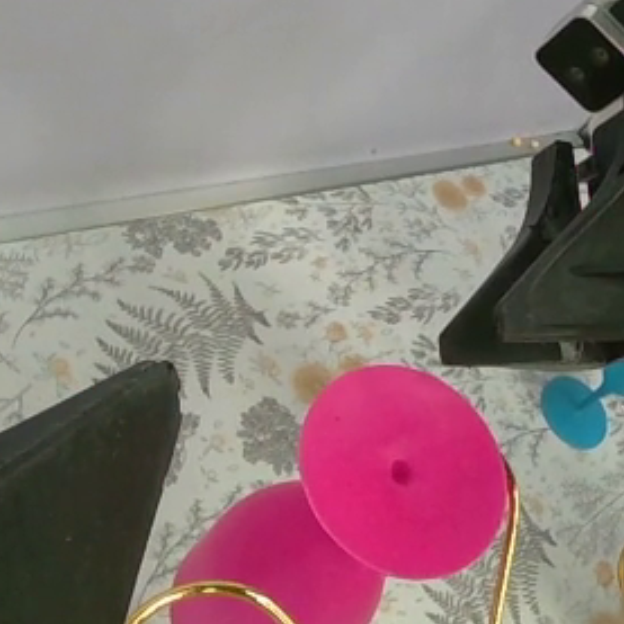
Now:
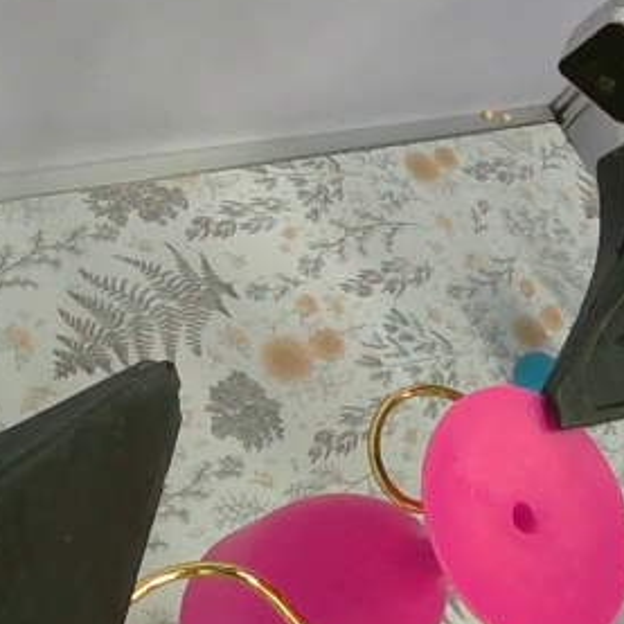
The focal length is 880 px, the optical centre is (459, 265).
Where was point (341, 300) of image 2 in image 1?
[370, 327]
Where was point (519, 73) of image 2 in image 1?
[544, 100]
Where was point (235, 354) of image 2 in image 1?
[266, 381]
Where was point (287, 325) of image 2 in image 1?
[317, 352]
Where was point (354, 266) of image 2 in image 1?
[383, 294]
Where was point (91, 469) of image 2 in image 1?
on the gripper
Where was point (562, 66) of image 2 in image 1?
moved
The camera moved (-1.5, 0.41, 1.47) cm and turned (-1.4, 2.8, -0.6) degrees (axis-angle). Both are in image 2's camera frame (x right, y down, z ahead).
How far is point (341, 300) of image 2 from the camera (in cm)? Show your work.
Match in image 1: (370, 327)
Lens distortion: small
Corrected for the turn = (370, 327) rotated by (1.4, -2.8, 0.6) degrees = (326, 305)
Parallax in x = 326 - 341 = -15 px
Pixels from centre = 326 - 459 = -133 px
Depth = (focal length * move right - pixels from centre * move ahead) / parallax = (880 * (-1.5) - (-133) * 1.47) / (-15) = (-1320 - (-195.51)) / (-15) = -1124.49 / (-15) = 75.0 cm
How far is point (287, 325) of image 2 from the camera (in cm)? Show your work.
Match in image 1: (317, 352)
Lens distortion: small
Corrected for the turn = (317, 352) rotated by (1.4, -2.8, 0.6) degrees = (272, 329)
Parallax in x = 272 - 287 = -15 px
Pixels from centre = 272 - 459 = -187 px
Depth = (focal length * move right - pixels from centre * move ahead) / parallax = (880 * (-1.5) - (-187) * 1.47) / (-15) = (-1320 - (-274.89)) / (-15) = -1045.11 / (-15) = 69.7 cm
